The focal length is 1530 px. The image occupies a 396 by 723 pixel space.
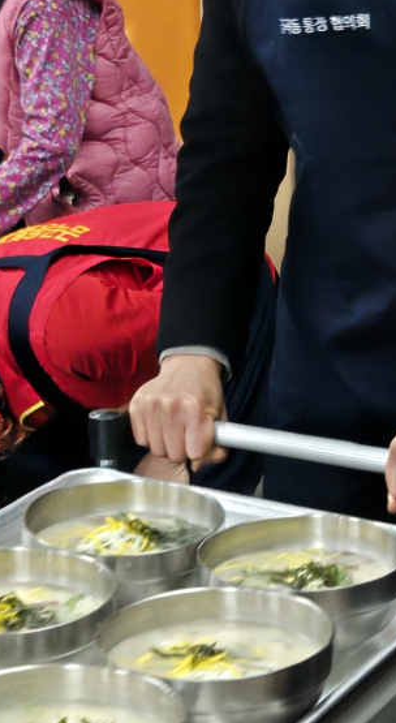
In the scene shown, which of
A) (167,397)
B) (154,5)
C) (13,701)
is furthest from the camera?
(154,5)

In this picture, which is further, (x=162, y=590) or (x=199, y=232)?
(x=199, y=232)

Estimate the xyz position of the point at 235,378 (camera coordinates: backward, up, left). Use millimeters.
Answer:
(-2328, -25, -56)

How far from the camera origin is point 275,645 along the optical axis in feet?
3.46

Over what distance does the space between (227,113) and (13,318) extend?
735 mm

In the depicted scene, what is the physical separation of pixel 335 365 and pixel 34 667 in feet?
1.95

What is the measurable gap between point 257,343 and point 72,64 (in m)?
0.59

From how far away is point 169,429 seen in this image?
1.41m

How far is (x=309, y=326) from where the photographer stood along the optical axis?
152cm

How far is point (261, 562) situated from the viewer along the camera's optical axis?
122cm

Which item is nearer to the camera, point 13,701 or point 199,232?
point 13,701

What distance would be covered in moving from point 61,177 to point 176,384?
1.26 meters

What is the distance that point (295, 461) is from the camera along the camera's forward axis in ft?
5.30

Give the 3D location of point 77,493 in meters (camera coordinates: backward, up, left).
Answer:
(-1.30, -0.11, 0.10)

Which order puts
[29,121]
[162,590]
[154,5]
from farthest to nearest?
[154,5] → [29,121] → [162,590]

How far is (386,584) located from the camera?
1.10 metres

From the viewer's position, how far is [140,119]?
267 cm

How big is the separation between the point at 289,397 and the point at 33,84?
115cm

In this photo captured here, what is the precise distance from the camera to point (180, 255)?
155 cm

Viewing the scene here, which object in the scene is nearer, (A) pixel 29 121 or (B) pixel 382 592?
(B) pixel 382 592

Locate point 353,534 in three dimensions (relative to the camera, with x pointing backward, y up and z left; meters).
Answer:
(-1.23, -0.14, -0.12)

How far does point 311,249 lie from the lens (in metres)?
1.49

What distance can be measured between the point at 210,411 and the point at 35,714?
19.0 inches
